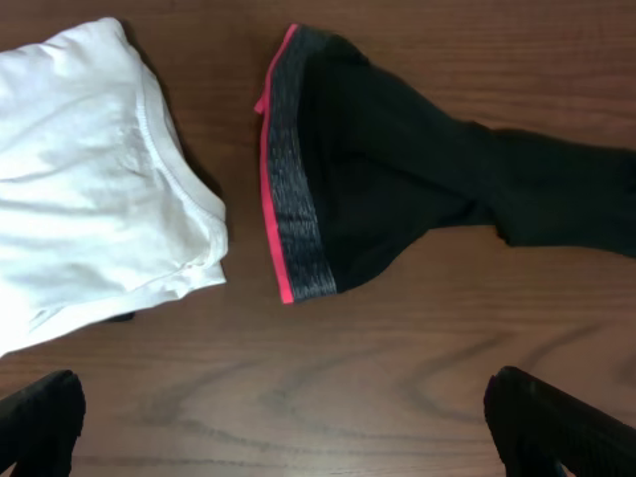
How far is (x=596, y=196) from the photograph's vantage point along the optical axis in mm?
402

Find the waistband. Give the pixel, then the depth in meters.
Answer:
(290, 186), 0.362 meters

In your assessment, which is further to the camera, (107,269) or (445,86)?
(445,86)

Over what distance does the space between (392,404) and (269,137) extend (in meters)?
0.25

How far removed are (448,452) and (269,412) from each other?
15.4 cm

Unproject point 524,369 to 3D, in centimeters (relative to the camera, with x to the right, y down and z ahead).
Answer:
(17.8, 11.3, 38.5)

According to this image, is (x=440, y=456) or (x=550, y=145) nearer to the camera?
(x=440, y=456)

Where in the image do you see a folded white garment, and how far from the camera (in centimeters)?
[58, 186], 29.2 centimeters

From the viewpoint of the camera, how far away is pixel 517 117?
41.8 centimetres

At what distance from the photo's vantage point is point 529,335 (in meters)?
0.39

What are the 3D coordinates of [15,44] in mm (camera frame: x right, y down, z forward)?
(-281, -180, 374)

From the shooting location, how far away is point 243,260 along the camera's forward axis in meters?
0.37

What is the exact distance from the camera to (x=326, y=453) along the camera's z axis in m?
0.36

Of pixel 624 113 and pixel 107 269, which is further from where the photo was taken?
pixel 624 113

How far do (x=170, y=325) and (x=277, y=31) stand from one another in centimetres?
28.8

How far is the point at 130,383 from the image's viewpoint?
1.135 feet

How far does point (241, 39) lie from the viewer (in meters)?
0.40

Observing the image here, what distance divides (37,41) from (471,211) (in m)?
0.42

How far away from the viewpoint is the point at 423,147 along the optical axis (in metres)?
0.37
